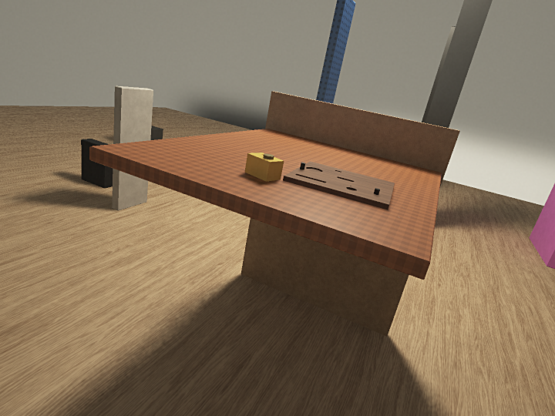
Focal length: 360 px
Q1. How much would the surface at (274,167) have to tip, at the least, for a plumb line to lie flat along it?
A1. 0°

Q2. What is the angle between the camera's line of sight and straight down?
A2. 70°

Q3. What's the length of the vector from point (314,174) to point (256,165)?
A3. 14.6 centimeters

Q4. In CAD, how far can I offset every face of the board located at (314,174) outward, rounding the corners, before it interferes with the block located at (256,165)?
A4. 0.6 centimeters

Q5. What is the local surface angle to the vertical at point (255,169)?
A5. 0°

